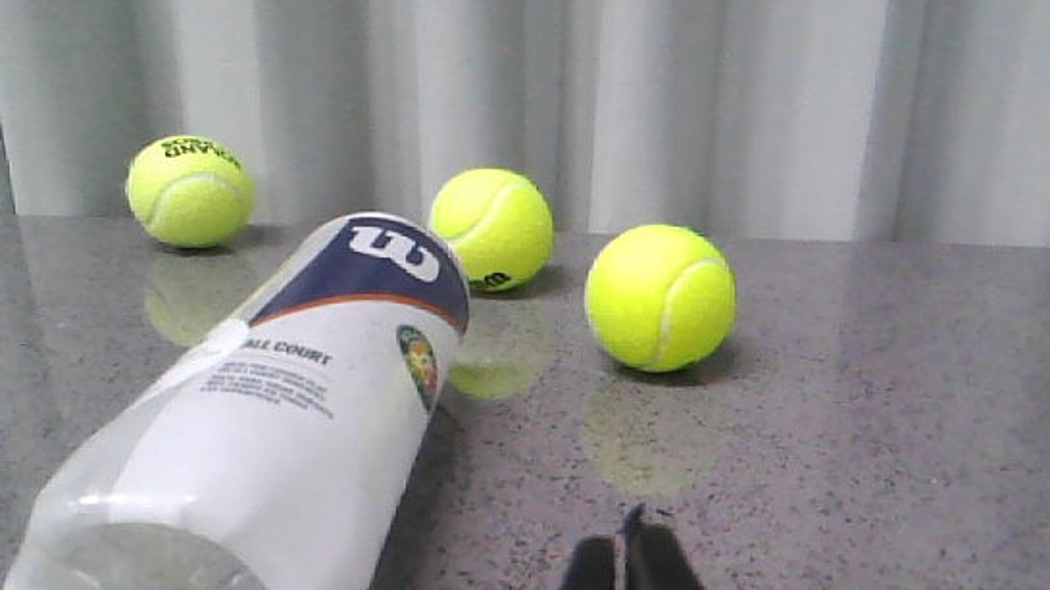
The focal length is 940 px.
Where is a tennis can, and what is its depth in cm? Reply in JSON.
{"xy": [260, 483], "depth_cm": 20.5}
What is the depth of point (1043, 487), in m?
0.35
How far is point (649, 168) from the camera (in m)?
0.64
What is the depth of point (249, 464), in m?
0.21
